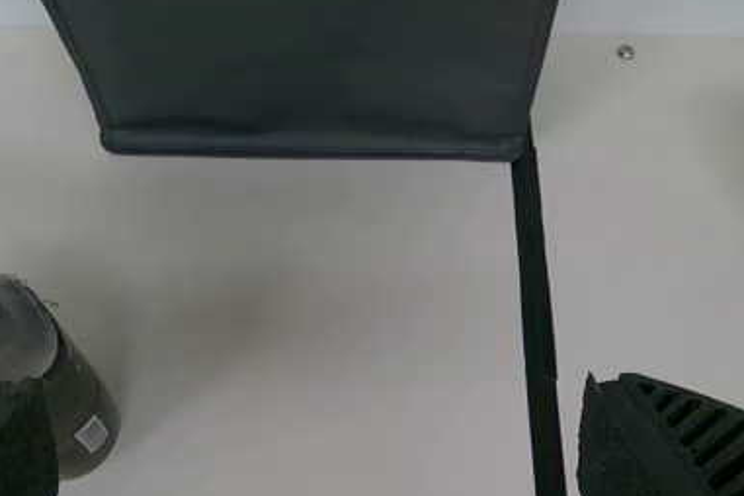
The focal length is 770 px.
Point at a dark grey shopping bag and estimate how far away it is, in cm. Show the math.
Pixel: (325, 18)
Edges: (55, 20), (551, 20)
Apparent span = 551 - 55 = 496 px
True span ≈ 28.6 cm
Distance = focal length × true span / apparent span = 770 × 28.6 / 496 = 44.4 cm
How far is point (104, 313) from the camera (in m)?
0.481
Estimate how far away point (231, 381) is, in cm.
46.3
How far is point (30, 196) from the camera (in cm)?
51.7
